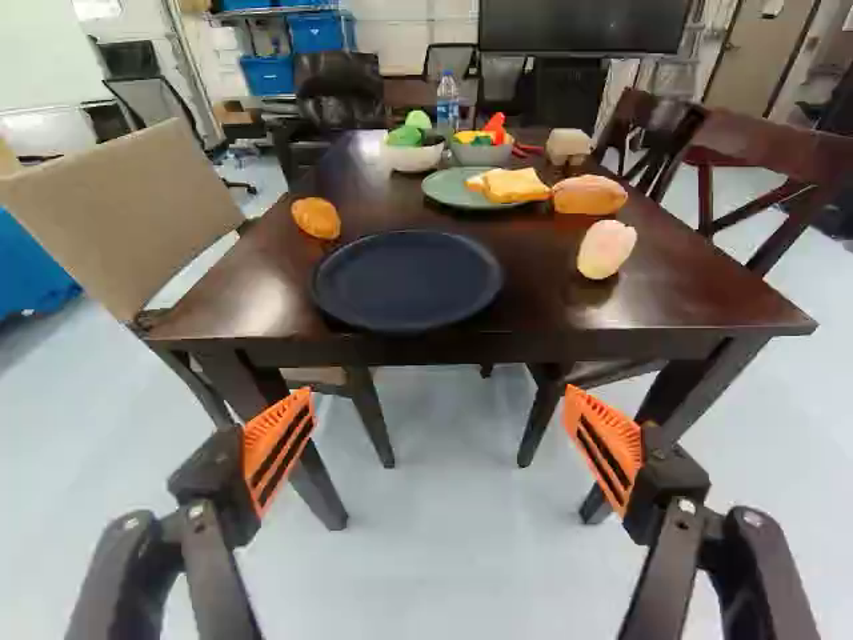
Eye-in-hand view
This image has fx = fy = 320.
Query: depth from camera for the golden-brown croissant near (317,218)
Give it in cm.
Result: approx. 52.1 cm
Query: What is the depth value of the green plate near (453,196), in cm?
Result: approx. 66.4 cm
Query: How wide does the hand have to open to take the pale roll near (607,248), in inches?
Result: approx. 2.4 in
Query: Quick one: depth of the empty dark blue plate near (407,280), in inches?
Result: approx. 16.5 in
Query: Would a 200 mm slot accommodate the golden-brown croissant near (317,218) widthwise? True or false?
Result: true
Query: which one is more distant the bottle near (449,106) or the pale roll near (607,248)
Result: the bottle
